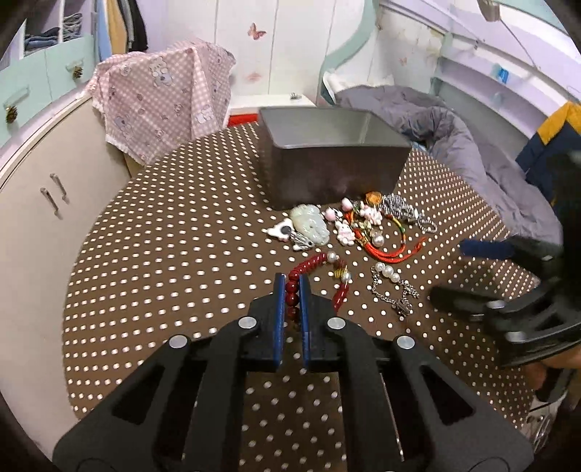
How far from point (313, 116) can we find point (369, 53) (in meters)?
1.72

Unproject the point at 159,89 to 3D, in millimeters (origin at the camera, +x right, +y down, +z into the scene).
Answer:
(-526, -536, 657)

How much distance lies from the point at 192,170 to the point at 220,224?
0.327 feet

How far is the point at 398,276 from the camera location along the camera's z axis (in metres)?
0.17

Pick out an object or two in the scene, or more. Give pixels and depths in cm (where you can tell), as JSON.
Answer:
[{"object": "red bead bracelet", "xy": [312, 263]}, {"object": "open grey box", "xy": [327, 171], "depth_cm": 19.1}]

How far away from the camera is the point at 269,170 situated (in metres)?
0.20

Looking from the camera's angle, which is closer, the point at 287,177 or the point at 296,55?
the point at 287,177

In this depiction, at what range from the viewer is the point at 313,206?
0.21m

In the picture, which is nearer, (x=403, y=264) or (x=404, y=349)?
(x=404, y=349)

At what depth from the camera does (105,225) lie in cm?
17.7

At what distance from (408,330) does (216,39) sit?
1.70 meters

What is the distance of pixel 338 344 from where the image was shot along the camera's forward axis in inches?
2.80

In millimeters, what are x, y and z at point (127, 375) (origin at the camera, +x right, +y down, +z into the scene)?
(-112, 103, 95)

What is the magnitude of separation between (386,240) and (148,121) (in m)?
0.98

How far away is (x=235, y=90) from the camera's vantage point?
1377mm

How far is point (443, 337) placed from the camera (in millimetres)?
133

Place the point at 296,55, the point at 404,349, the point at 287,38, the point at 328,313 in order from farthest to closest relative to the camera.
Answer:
the point at 296,55
the point at 287,38
the point at 328,313
the point at 404,349

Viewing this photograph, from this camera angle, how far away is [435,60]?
1.34m
